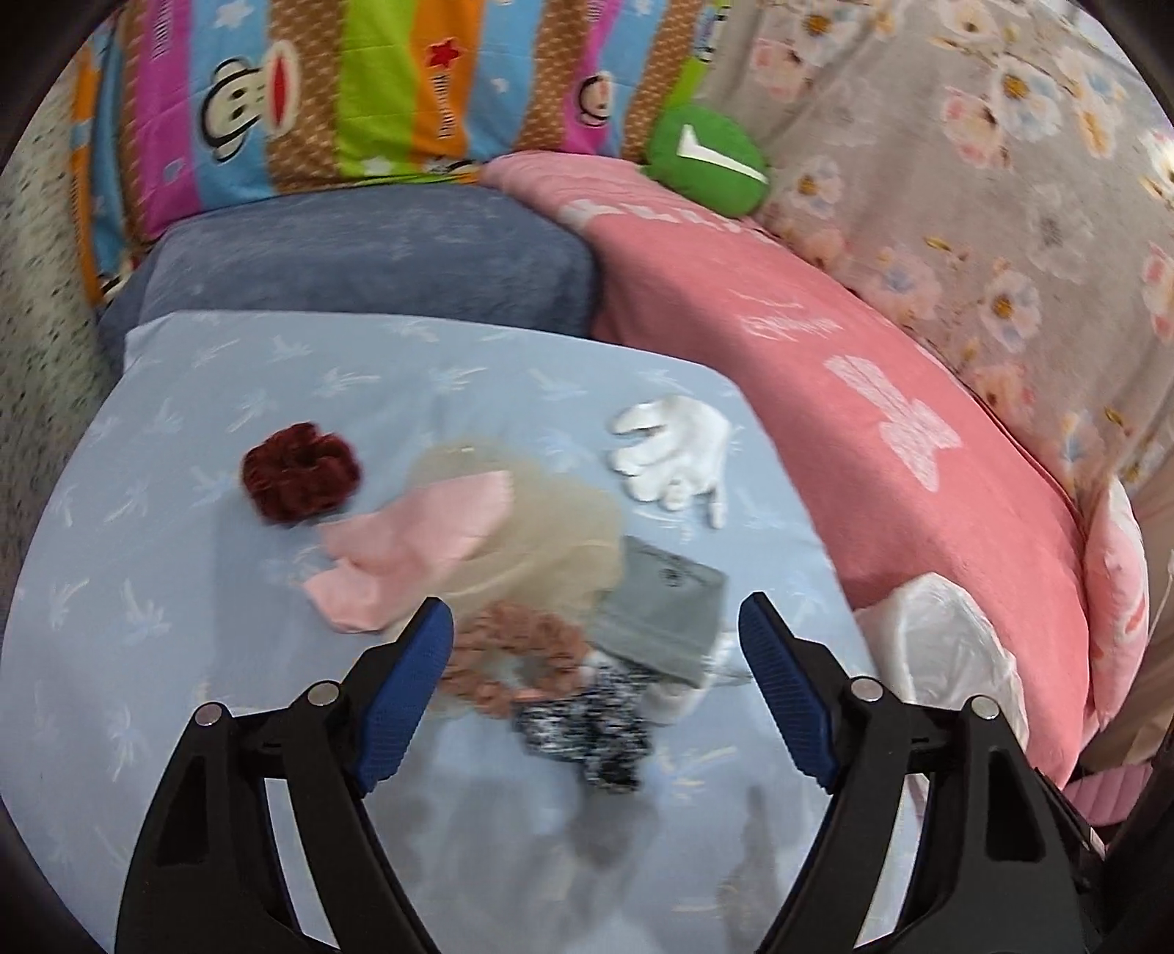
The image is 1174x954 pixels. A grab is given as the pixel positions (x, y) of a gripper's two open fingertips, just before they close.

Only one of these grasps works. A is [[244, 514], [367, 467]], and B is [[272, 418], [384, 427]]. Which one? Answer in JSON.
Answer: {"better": "A", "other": "misses"}

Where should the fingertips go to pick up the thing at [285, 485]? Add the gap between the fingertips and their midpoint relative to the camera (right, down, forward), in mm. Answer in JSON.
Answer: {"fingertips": [[240, 504], [364, 460]], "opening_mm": 90, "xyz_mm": [-185, 2, 240]}

